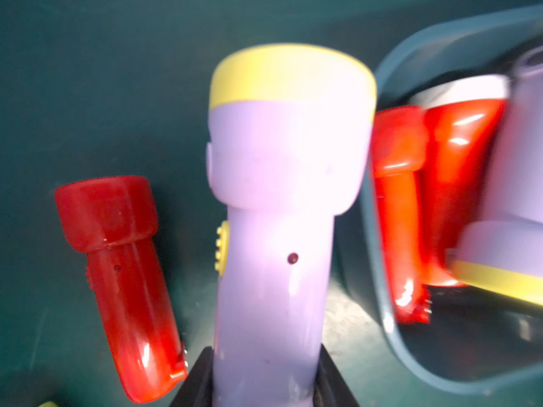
The surface at (210, 354) and the surface at (249, 182): distance?
Answer: 2.6 in
Camera distance of the surface at (210, 354)?
Answer: 3.3 in
Depth check: which is nearer the camera, the surface at (49, 143) or the surface at (344, 85)?
Answer: the surface at (344, 85)
The surface at (513, 163) — depth?
Answer: 4.8 in
the depth at the surface at (80, 160)?
Answer: 5.7 in
Along the viewing direction, how far away is the surface at (249, 182)?
Answer: 2.5 in
From where this photo was taken, how far away is the surface at (287, 311)?
Answer: 2.6 in
For the log: distance between the surface at (287, 311) and the surface at (513, 163)?
Answer: 5.5 in
